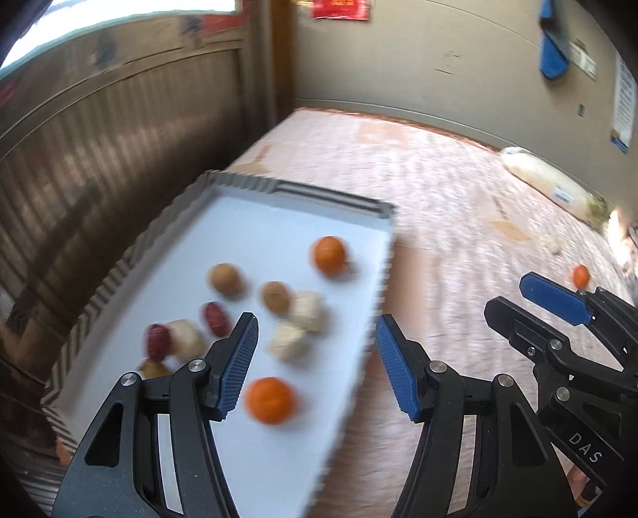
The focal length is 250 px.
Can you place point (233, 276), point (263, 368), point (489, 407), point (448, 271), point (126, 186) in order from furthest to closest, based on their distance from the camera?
1. point (126, 186)
2. point (448, 271)
3. point (233, 276)
4. point (263, 368)
5. point (489, 407)

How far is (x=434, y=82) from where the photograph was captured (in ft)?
1.72

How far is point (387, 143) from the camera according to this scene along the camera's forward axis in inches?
16.00

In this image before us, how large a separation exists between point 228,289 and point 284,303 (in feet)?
0.16

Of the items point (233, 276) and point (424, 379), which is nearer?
point (424, 379)

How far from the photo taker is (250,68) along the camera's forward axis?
46.9cm

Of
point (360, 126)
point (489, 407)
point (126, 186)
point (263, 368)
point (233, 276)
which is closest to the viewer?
point (489, 407)

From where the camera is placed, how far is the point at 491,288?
204 millimetres

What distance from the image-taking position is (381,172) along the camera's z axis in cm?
33.2

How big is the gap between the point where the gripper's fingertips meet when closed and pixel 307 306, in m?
0.04

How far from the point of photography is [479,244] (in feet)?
0.80

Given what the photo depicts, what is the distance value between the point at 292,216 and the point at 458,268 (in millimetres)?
184

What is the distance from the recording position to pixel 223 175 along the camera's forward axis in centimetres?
26.6

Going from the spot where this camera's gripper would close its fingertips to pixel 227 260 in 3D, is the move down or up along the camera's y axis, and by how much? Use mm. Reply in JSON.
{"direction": "up", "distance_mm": 34}

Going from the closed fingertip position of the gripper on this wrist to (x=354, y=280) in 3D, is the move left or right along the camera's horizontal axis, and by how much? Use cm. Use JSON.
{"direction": "right", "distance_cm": 3.4}

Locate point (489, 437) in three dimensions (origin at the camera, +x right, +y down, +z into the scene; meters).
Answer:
(0.053, 0.054, 0.046)

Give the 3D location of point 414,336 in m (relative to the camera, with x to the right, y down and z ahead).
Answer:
(0.079, 0.060, 0.177)

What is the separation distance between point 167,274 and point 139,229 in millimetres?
185

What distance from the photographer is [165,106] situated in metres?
0.29

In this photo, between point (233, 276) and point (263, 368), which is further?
point (233, 276)

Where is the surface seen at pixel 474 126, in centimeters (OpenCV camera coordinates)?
(51.1, -43.1, 57.7)

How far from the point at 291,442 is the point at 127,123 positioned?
418 millimetres

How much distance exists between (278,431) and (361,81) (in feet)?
2.68

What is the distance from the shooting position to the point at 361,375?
0.520 feet

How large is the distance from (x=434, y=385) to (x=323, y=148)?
39.0cm

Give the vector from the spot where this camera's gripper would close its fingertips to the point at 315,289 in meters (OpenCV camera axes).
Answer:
(0.000, -0.010, 0.072)
